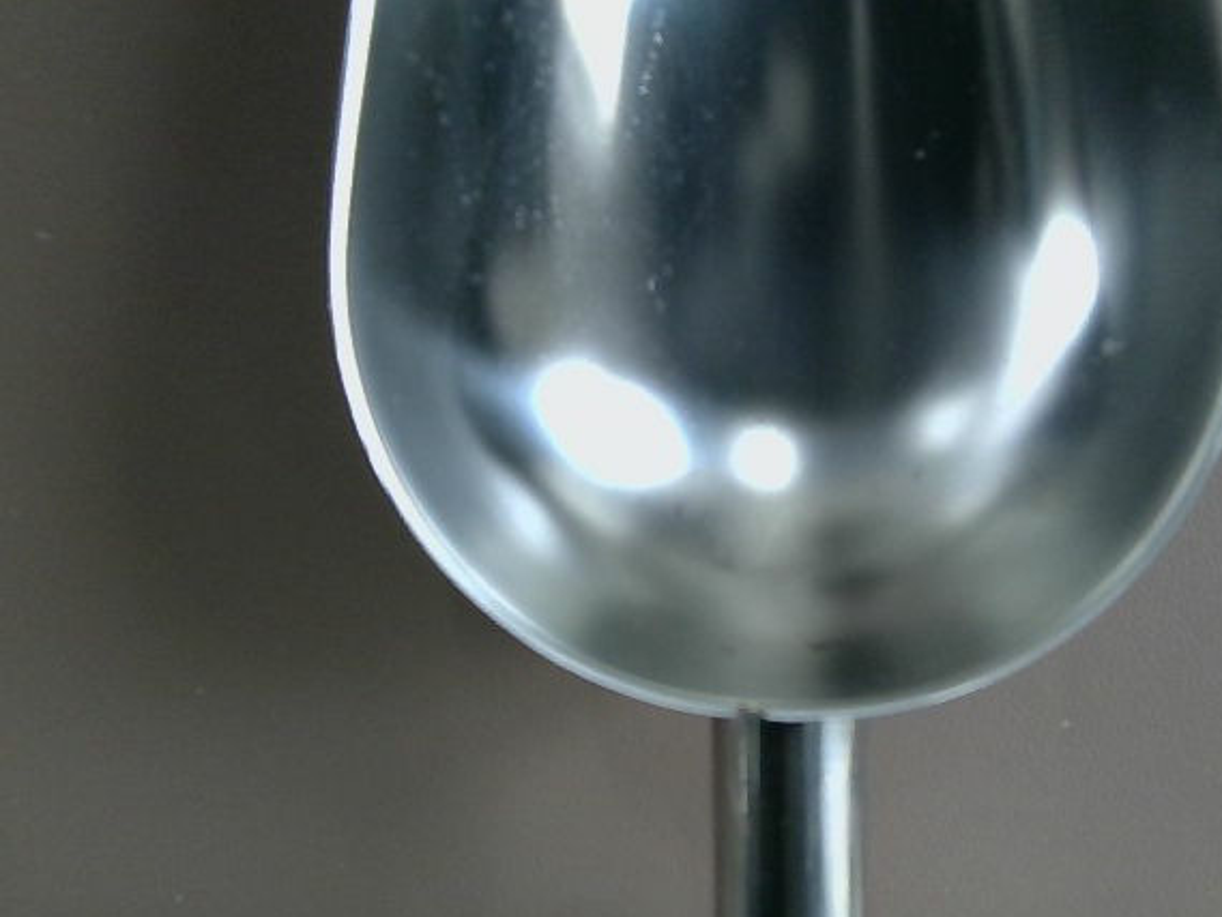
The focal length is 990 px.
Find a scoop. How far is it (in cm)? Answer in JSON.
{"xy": [795, 342], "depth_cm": 12.6}
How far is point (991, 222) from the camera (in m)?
0.123
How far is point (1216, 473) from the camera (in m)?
0.156
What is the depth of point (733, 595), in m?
0.116
